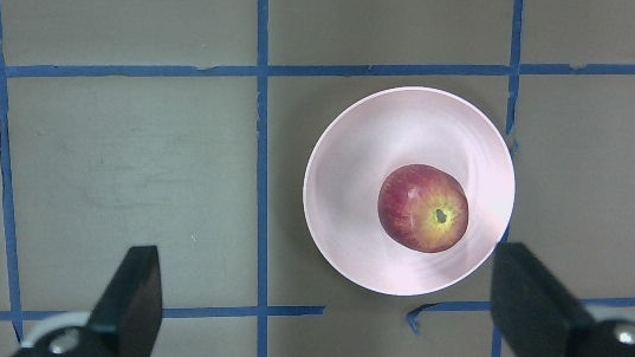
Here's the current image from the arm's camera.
sensor-to-bowl located at (397, 127) distance ... 20 inches
the bowl located at (397, 127) measured width ... 8 inches
the apple located at (421, 200) width (real) ... 3 inches
the apple located at (421, 200) distance from lens ... 18 inches
